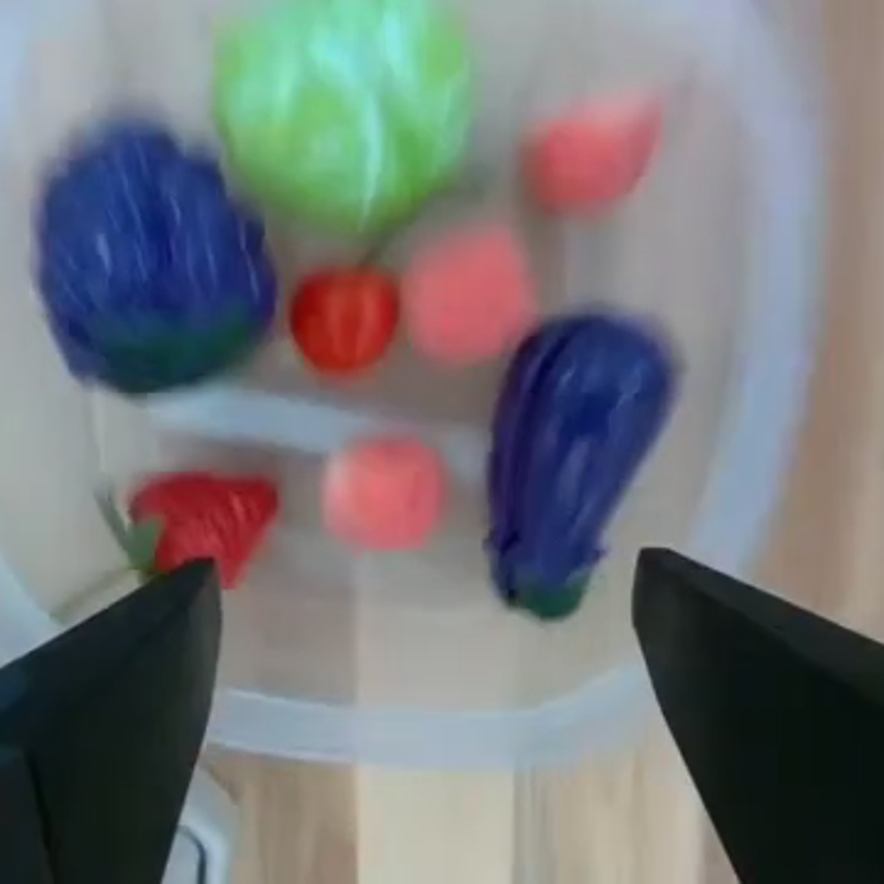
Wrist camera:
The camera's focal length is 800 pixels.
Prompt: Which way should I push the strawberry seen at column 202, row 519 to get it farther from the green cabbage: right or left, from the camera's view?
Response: Left.

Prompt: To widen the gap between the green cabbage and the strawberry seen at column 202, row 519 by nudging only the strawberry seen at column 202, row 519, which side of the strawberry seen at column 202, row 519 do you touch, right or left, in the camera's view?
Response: Right.

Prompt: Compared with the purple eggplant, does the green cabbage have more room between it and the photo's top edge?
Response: No.

